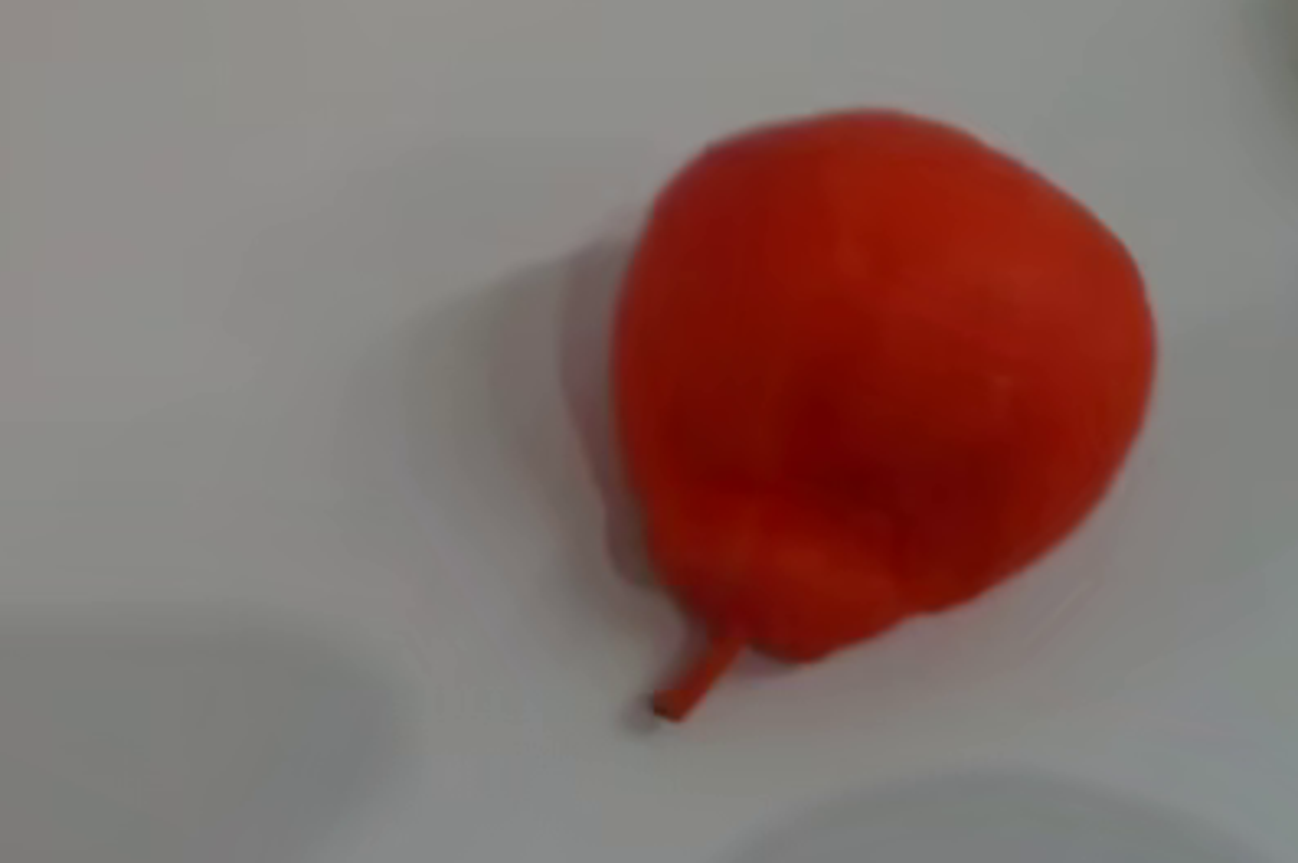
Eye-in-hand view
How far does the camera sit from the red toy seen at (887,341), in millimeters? about 285 millimeters
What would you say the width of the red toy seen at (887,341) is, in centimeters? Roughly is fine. about 8 centimeters
